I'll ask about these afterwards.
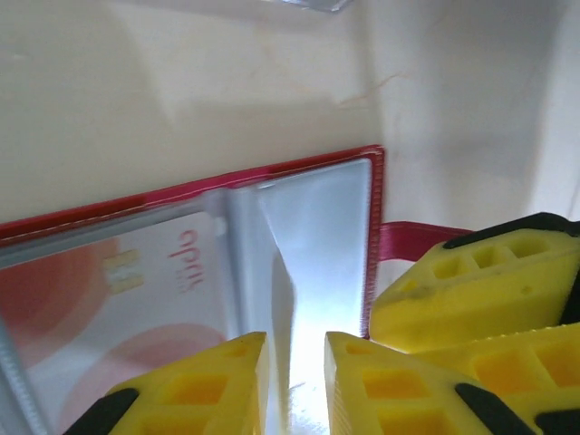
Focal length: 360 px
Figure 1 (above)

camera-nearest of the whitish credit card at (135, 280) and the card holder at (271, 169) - The whitish credit card.
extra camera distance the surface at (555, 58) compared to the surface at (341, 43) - 11.5 cm.
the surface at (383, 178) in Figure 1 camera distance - 16.2 cm.
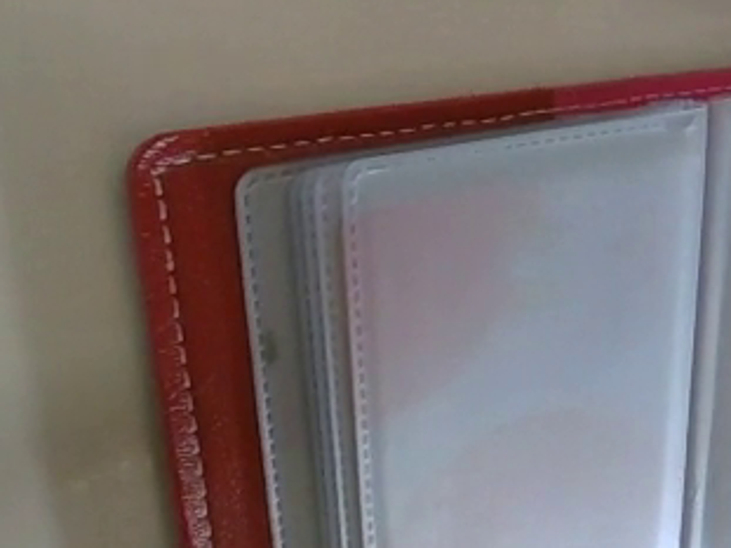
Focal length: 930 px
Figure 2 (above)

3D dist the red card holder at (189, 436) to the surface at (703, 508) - 8.8 cm.
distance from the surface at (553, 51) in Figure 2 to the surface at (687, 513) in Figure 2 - 7.7 cm.
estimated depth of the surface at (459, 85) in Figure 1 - 17.9 cm.
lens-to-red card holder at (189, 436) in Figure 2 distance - 11.2 cm.
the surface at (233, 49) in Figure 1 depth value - 10.3 cm.
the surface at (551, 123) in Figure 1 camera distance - 27.2 cm.
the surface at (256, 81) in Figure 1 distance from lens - 11.1 cm.
